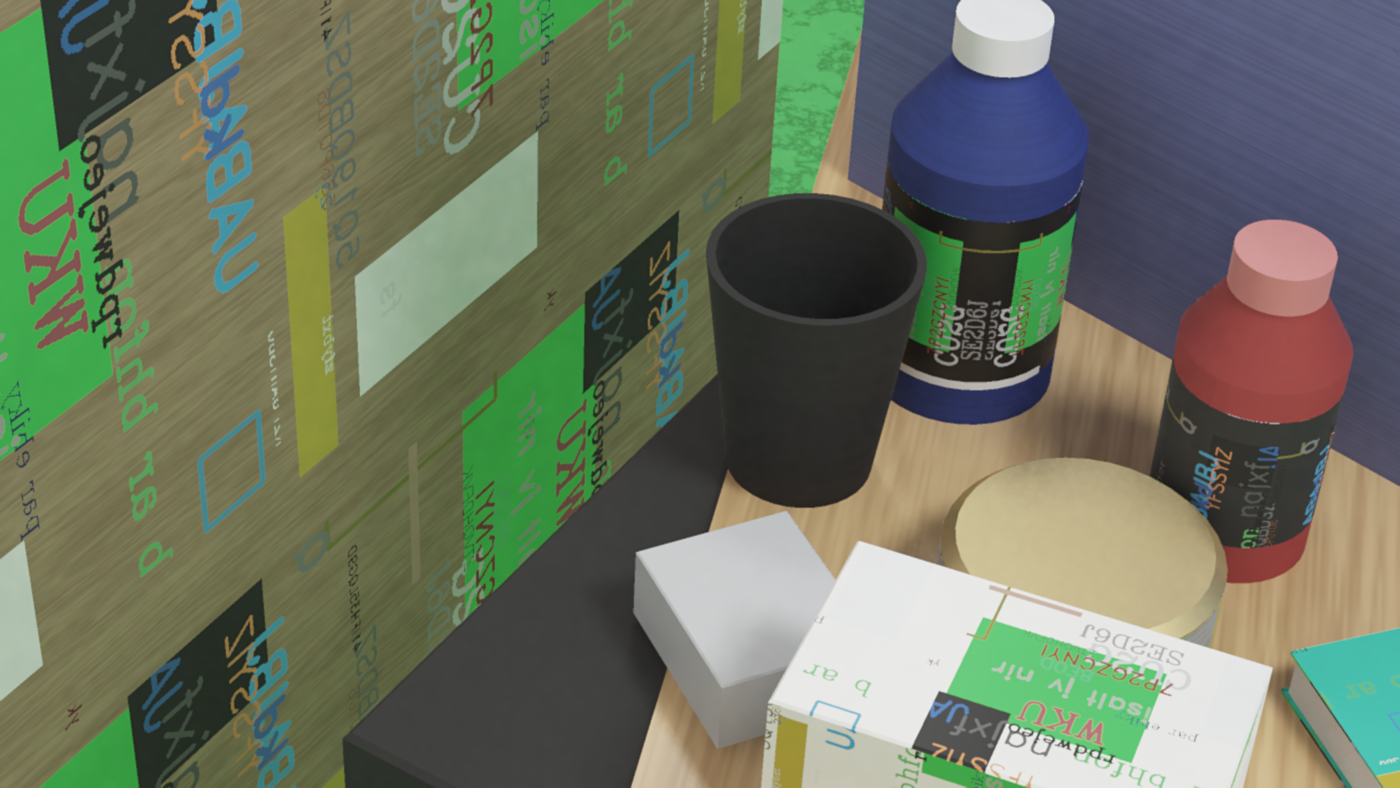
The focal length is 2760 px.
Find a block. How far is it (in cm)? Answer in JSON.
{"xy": [731, 616], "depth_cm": 79.7}
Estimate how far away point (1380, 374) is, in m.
0.879
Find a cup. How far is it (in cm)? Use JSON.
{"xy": [809, 369], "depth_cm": 82.8}
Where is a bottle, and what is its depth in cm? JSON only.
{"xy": [987, 215], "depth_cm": 85.5}
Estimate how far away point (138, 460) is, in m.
1.234
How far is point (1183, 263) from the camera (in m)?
0.917
